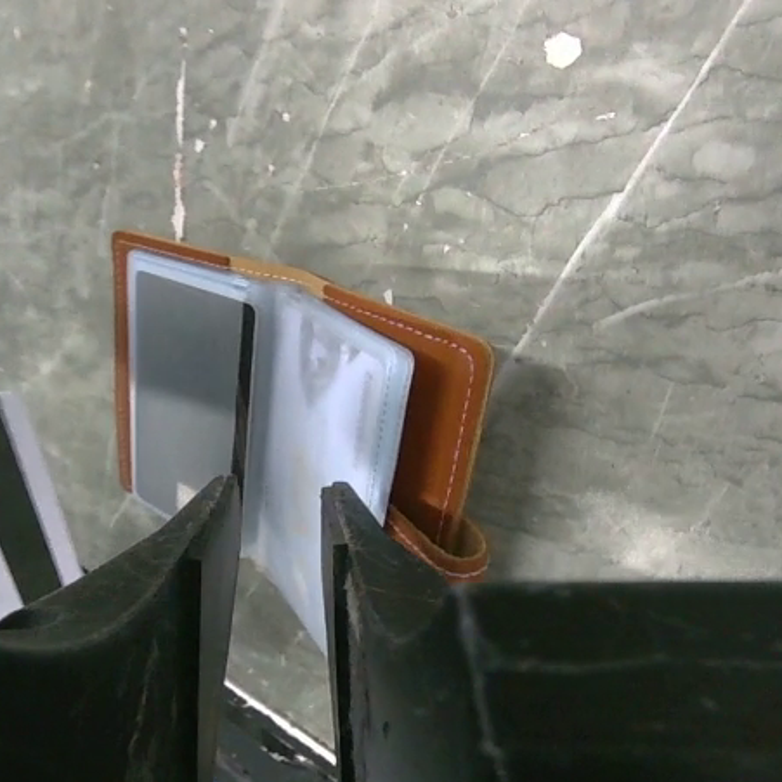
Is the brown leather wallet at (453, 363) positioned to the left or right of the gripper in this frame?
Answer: From what I can see, right.
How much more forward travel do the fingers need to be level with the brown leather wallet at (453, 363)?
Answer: Approx. 0.017 meters.
